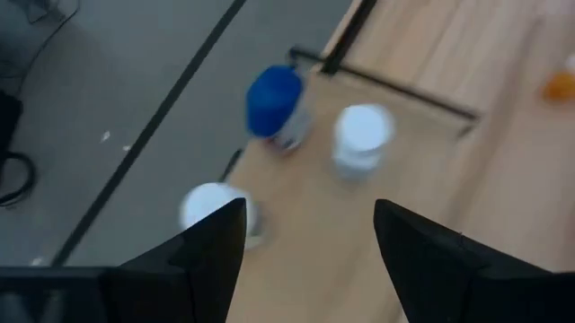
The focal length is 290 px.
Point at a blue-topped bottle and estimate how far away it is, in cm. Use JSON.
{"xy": [276, 113], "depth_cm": 23.5}
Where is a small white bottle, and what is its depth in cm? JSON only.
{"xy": [364, 130], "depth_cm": 21.8}
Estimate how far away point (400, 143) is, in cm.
29.4
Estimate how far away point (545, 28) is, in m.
0.46
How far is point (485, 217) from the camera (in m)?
0.39
